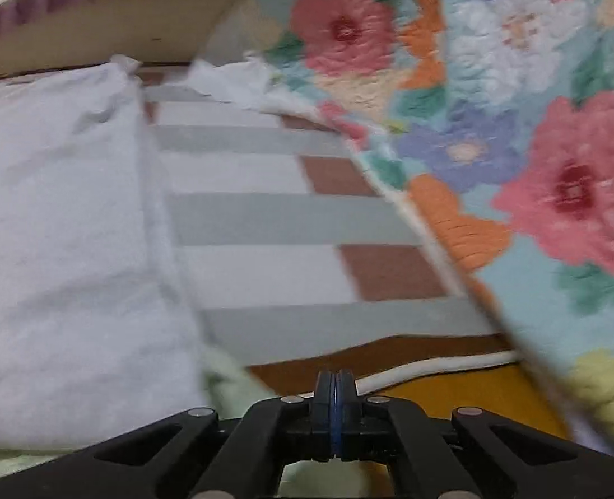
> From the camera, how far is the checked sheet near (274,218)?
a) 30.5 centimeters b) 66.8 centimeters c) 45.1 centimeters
a
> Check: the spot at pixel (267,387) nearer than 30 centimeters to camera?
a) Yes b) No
a
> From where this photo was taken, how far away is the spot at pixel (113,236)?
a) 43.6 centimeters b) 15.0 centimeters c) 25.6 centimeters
c
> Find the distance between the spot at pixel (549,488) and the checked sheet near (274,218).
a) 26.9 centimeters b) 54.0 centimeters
a
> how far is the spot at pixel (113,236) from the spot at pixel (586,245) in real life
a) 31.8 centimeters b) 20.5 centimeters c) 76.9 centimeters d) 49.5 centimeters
a
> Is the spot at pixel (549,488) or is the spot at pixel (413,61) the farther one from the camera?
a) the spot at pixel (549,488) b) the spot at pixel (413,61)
b
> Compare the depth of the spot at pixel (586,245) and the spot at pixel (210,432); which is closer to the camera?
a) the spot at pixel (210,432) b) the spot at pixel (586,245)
a
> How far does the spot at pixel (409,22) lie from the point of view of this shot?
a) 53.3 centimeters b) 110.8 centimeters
a
